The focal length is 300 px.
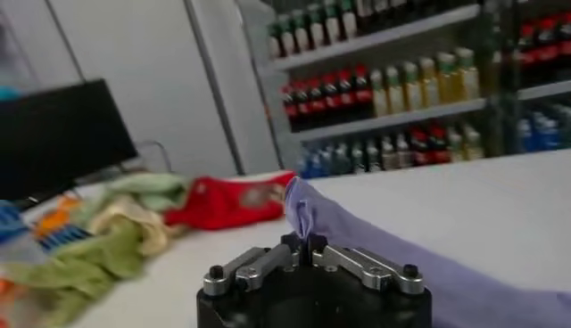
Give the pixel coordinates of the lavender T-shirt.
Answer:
(357, 232)

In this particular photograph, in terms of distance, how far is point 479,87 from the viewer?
1.203 metres

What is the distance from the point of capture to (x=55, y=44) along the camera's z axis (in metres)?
2.419

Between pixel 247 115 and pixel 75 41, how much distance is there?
1.570 metres

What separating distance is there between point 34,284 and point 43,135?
2.692 feet

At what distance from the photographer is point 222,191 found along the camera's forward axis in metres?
0.664

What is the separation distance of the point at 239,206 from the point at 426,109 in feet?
3.389

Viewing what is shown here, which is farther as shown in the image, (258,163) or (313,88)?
(258,163)

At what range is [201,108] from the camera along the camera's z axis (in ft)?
7.554

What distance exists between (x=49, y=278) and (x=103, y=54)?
244.8 centimetres

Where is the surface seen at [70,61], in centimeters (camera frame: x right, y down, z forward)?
(-180.4, -90.3, 244.6)

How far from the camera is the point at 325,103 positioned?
1413mm

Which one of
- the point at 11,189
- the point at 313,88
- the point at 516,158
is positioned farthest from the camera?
the point at 313,88

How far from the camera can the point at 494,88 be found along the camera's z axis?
112.1 cm

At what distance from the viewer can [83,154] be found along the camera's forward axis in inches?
43.51

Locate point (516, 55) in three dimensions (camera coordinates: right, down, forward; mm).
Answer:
(826, -405, 1045)

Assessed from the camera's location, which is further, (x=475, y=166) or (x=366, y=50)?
(x=366, y=50)

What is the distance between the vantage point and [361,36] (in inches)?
50.64
